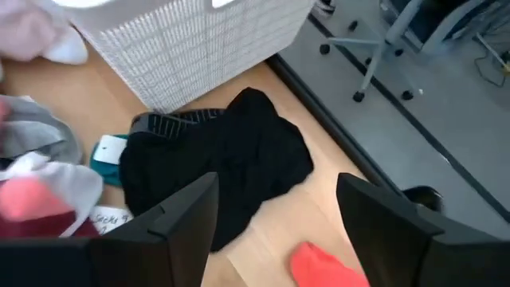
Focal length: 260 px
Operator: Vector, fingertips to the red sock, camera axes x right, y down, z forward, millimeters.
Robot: (69, 136, 206)
